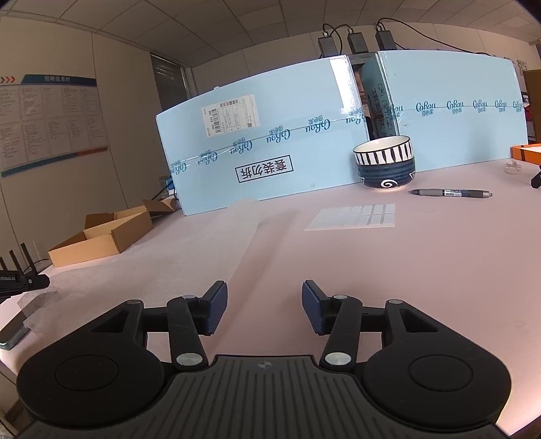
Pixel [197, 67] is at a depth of 3.81 meters.
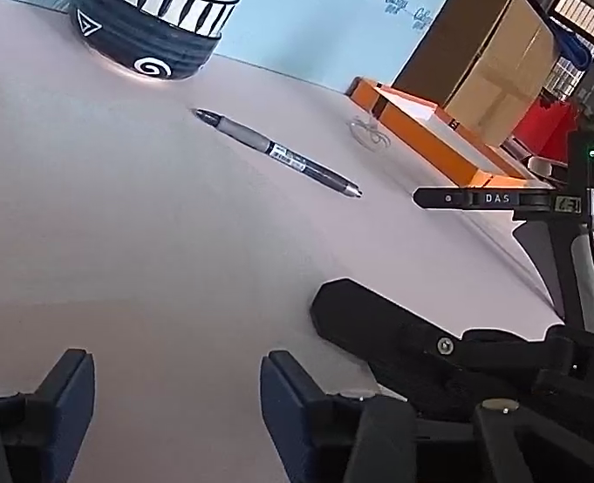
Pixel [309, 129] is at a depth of 0.59 meters.
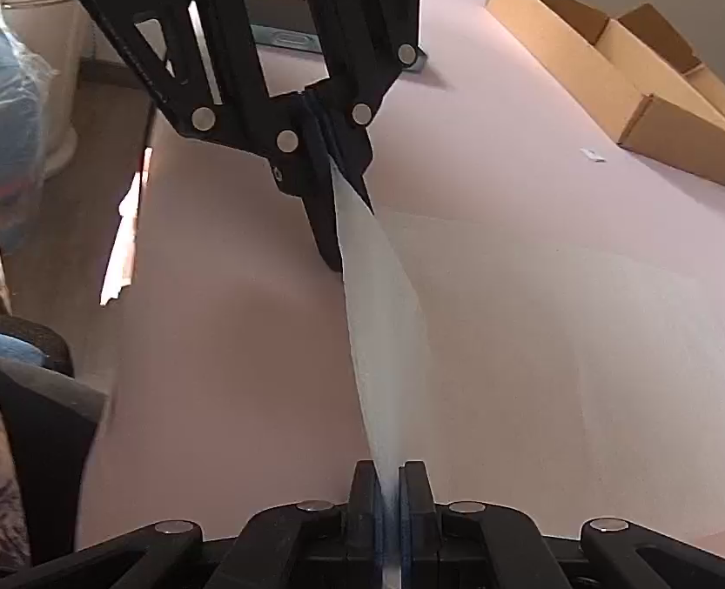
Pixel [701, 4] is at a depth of 1.72 meters.
